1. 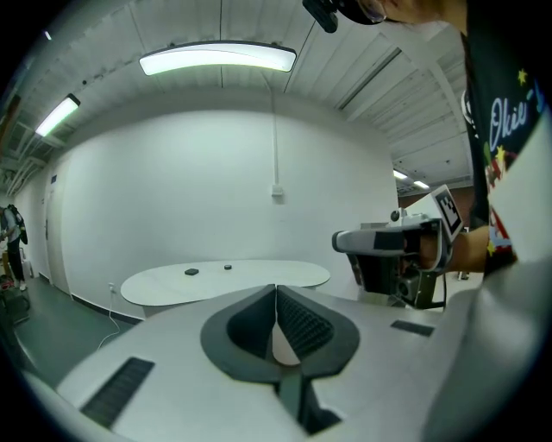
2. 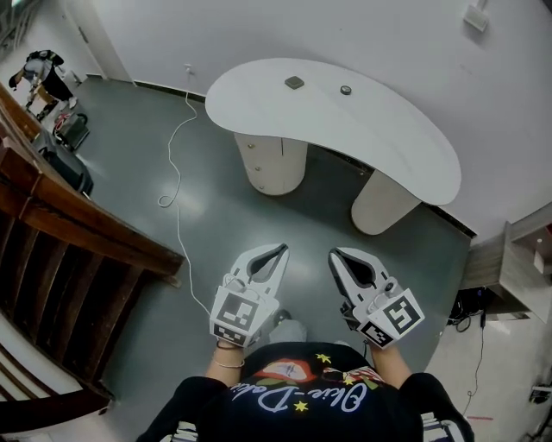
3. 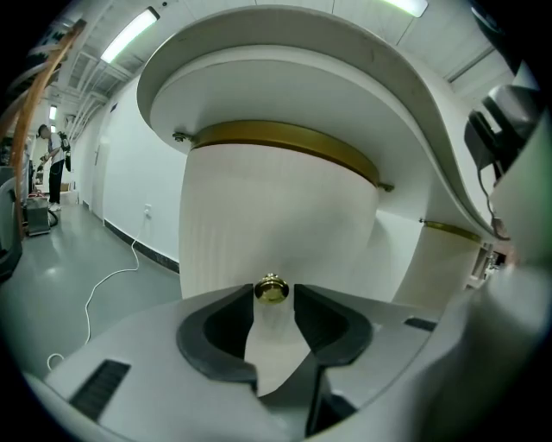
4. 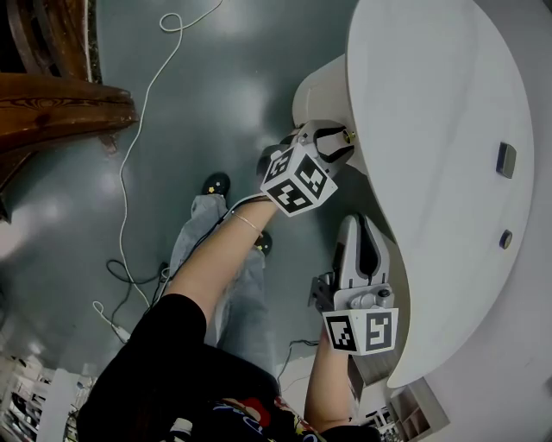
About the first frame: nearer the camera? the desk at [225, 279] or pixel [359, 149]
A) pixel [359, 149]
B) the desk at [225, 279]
B
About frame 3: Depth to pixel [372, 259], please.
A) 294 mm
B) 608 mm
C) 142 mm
B
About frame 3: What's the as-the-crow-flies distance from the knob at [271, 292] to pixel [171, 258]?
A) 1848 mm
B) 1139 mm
B
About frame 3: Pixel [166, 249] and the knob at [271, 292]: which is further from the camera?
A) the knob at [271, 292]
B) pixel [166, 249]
B
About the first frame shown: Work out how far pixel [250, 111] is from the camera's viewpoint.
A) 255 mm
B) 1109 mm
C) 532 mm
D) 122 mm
B
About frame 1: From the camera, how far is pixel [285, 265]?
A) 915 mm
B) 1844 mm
A
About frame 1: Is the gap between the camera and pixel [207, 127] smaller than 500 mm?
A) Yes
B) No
B
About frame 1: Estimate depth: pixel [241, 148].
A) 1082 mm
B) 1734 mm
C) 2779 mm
A
